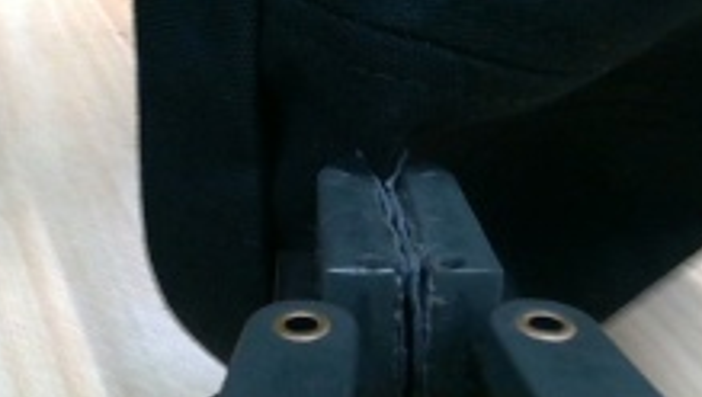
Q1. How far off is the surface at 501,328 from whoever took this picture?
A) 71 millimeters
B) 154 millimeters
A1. A

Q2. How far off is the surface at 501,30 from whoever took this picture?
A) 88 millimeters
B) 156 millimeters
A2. A

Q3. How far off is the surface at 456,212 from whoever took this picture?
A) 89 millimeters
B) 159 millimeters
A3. A

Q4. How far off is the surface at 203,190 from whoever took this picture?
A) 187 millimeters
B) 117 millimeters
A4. B

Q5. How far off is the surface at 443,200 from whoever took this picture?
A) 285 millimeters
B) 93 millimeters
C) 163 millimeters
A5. B

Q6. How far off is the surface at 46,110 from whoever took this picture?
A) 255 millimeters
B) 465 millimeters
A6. A

